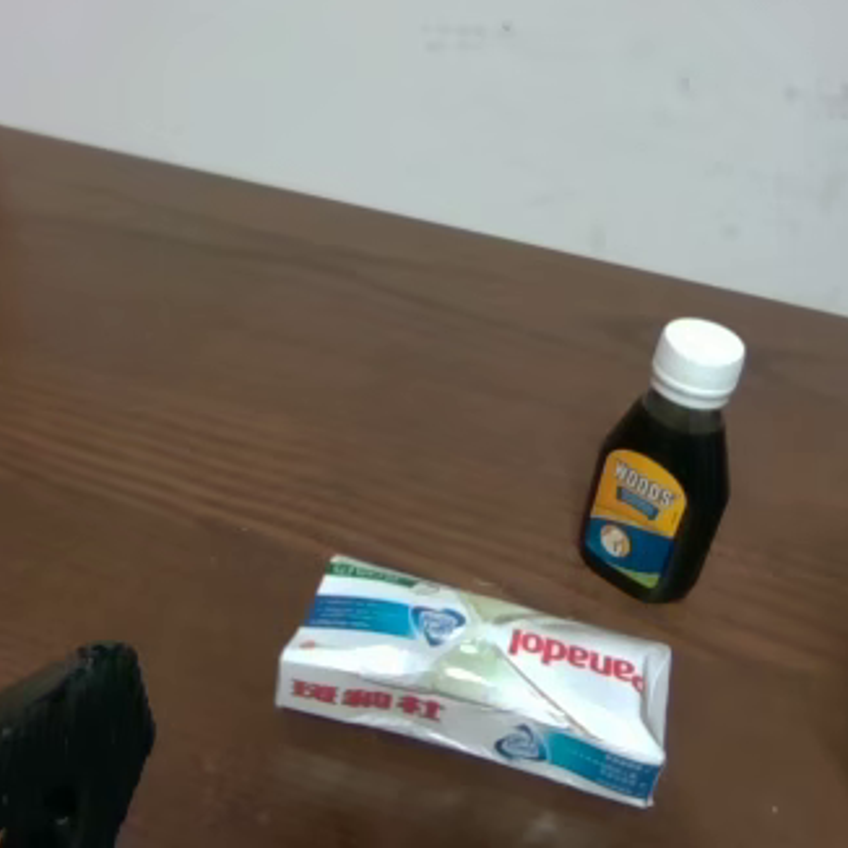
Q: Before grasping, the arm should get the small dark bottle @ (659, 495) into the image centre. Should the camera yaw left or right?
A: Right
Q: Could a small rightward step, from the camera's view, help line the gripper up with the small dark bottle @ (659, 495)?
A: Yes
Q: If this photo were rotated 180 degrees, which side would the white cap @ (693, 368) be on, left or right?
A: Left
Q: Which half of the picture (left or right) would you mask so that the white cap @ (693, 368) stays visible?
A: Left
